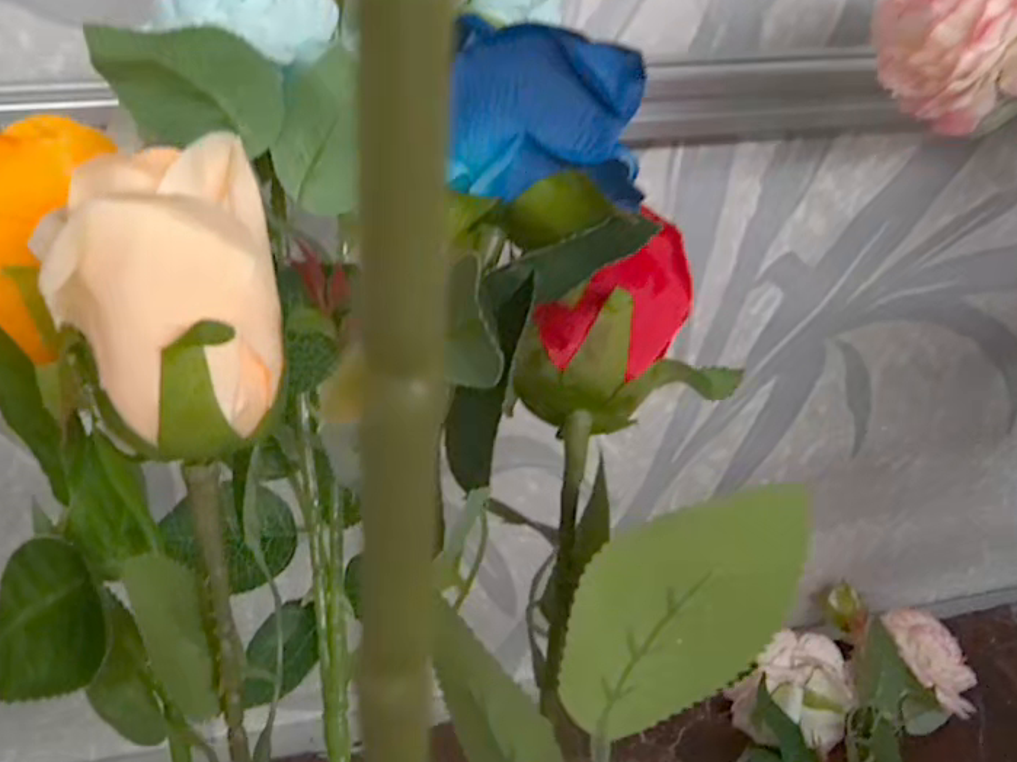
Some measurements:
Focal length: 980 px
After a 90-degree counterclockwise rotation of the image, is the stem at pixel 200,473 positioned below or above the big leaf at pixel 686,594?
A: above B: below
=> B: below
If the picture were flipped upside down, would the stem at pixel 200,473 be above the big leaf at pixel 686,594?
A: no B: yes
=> A: no
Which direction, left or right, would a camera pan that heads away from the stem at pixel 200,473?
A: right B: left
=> A: right
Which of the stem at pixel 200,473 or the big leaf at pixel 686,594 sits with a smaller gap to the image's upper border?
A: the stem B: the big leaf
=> A: the stem
